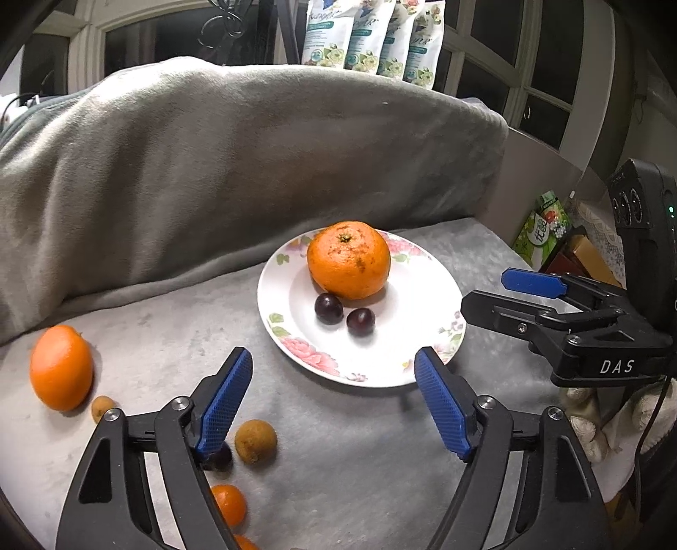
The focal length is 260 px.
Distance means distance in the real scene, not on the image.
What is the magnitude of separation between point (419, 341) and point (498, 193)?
41.6 centimetres

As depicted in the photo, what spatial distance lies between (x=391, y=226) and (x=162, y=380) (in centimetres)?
31.4

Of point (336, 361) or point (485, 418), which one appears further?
point (336, 361)

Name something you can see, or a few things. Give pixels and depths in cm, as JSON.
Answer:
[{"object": "grey blanket", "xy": [360, 444], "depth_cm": 15.1}]

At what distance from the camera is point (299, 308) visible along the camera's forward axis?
8.54 inches

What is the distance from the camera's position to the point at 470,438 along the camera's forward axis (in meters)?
0.061

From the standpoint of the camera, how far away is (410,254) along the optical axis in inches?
10.40

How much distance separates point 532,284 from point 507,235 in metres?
0.543

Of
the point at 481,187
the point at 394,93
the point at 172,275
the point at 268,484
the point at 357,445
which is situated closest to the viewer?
the point at 268,484

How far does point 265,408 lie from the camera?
0.163 meters

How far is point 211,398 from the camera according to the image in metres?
0.077

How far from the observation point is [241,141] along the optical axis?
17.5 centimetres

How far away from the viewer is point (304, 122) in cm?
19.3

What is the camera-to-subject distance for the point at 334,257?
20.4cm

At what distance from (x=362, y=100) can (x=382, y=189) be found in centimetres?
11.3

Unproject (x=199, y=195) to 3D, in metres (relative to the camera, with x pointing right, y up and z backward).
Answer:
(-0.112, 0.072, -0.188)

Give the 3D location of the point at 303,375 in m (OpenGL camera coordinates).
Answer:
(-0.023, -0.071, -0.185)

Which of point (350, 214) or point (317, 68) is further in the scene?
point (350, 214)
